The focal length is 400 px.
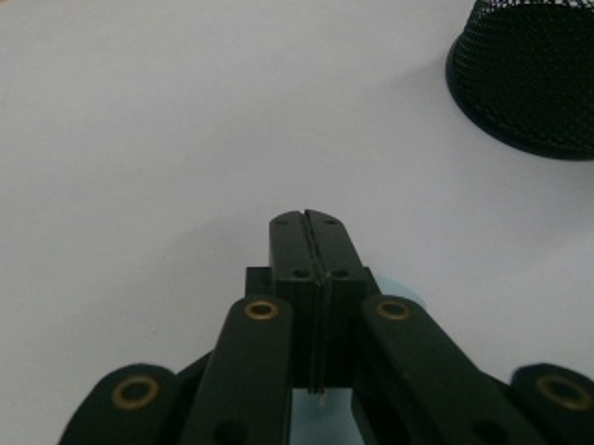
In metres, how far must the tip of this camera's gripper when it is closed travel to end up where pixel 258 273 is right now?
0.025

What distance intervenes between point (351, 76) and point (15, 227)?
15.0 cm

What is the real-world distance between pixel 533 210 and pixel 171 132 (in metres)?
0.140

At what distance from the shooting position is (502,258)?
5.48 inches

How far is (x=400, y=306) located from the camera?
0.074 metres

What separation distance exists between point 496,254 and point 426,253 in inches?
0.90

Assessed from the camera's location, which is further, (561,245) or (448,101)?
(448,101)

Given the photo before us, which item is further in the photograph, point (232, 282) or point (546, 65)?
point (546, 65)

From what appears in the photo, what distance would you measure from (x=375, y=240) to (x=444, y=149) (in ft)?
0.160

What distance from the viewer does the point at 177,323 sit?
0.128 metres

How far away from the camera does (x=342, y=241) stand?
0.088 m

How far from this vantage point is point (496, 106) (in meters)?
0.159

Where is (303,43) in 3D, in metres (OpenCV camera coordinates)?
(0.003, -0.084, 0.189)

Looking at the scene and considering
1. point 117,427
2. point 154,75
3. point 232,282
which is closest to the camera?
point 117,427

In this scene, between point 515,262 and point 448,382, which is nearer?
point 448,382

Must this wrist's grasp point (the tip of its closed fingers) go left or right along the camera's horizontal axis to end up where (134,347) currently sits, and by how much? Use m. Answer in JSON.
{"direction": "left", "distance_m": 0.051}

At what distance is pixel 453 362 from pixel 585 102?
0.143 metres

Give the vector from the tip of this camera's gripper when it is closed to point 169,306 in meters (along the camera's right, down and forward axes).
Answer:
(-0.042, 0.021, 0.017)

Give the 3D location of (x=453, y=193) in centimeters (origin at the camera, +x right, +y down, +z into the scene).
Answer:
(5.6, -1.0, 15.1)

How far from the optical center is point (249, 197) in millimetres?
150

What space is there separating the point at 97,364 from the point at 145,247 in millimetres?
41

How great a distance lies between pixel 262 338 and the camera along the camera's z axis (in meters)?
0.064

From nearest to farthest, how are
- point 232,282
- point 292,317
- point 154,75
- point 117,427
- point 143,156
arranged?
point 117,427
point 292,317
point 232,282
point 143,156
point 154,75

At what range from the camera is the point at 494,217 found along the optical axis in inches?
5.76

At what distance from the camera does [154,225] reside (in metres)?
0.144

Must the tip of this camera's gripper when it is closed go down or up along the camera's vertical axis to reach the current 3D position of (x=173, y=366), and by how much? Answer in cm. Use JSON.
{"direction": "down", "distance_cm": 3.7}

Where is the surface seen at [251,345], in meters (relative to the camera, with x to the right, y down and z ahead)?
(-0.007, 0.019, 0.062)
